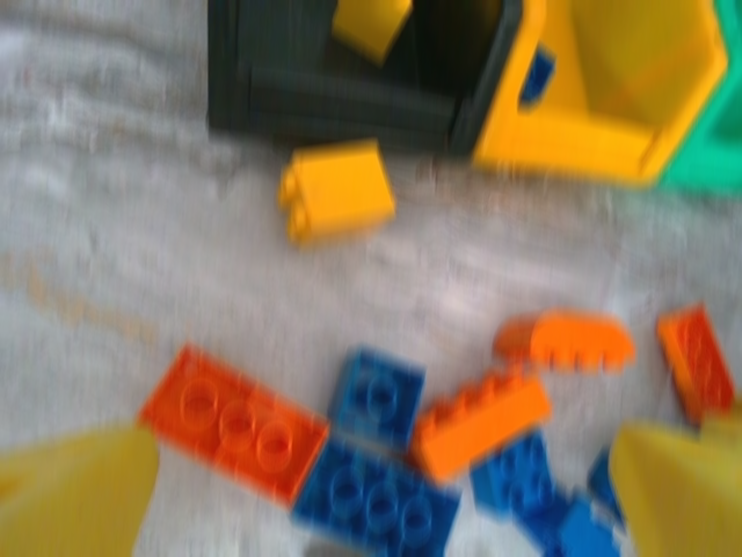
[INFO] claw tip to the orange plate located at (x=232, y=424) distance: 9.8cm
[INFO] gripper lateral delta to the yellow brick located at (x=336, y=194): left: 1.9cm
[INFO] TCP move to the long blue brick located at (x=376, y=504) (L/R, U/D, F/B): left: 0.2cm; down: 9.0cm; forward: 5.8cm
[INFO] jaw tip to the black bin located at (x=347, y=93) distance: 14.8cm
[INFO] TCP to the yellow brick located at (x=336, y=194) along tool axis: 11.8cm
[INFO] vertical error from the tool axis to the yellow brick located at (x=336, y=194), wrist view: up: 2.2cm
